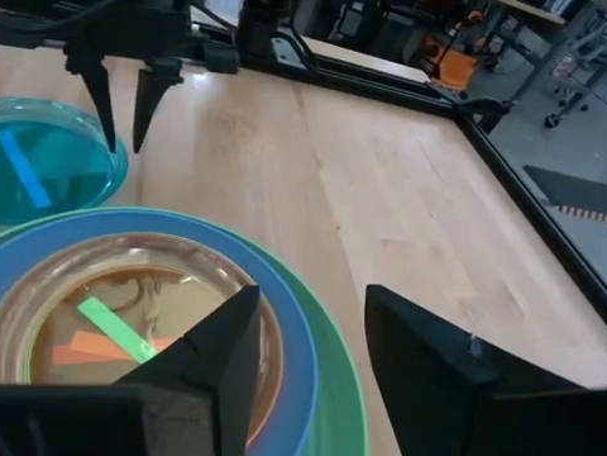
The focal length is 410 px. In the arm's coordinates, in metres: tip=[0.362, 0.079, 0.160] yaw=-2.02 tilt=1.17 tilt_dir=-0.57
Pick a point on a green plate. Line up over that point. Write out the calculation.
Green plate: at (338, 437)
Where the gripper would land: below the picture
Gap right in the picture ≈ 0.065 m
Gap up in the picture ≈ 0.015 m
Picture right, in the arm's axes = (cos(yaw), sin(yaw)) = (cos(-2.02), sin(-2.02)) = (-0.434, -0.901)
Picture up, in the arm's axes = (-sin(yaw), cos(yaw)) = (0.901, -0.434)
Move = gap right × picture right + gap up × picture up = 0.065 × (-0.434, -0.901) + 0.015 × (0.901, -0.434) = (-0.015, -0.065) m
Goal = tip + move = (0.362, 0.079) + (-0.015, -0.065) = (0.347, 0.014) m
Length of the move = √((-0.015)² + (-0.065)²) = 0.067 m
Lined up already (within 0.02 m)? 0.067 ≥ 0.02, so no
